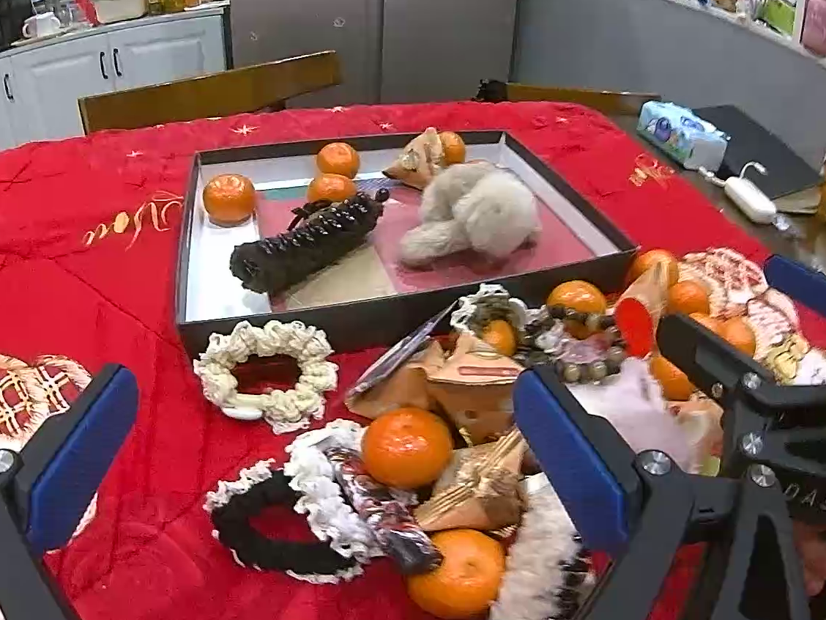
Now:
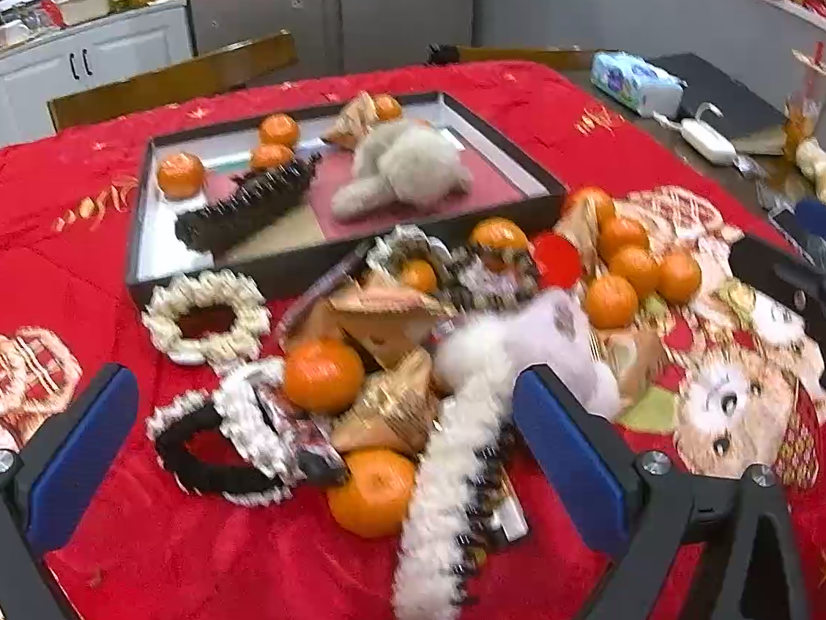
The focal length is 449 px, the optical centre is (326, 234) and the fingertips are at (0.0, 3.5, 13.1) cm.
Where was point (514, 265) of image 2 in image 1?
[599, 333]
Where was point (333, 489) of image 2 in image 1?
[422, 575]
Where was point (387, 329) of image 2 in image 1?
[482, 402]
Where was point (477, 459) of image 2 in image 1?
[575, 543]
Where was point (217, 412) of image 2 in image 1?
[291, 488]
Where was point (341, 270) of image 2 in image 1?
[425, 330]
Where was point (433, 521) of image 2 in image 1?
[527, 606]
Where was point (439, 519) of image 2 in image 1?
[533, 605]
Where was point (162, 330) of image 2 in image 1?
[217, 381]
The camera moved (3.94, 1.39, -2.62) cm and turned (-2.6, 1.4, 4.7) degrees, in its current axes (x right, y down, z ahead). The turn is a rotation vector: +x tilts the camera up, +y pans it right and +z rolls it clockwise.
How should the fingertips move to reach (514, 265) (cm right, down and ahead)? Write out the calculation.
Match in image 1: (599, 333)
Lens distortion: too large to triangulate
Depth: about 23.9 cm
Right of the camera: about 10.7 cm
Down from the camera: about 1.8 cm
Offset = (right, down, depth) - fingertips = (10.7, 1.8, 23.9) - (0.0, 3.5, 13.1) = (10.7, -1.7, 10.8) cm
Would the fingertips close on that exact spot? no
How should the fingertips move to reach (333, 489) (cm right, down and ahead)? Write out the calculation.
Match in image 1: (422, 575)
Lens distortion: too large to triangulate
Depth: about 16.6 cm
Right of the camera: about 0.3 cm
Down from the camera: about 10.6 cm
Offset = (right, down, depth) - fingertips = (0.3, 10.6, 16.6) - (0.0, 3.5, 13.1) = (0.3, 7.1, 3.5) cm
Would the fingertips close on that exact spot? no
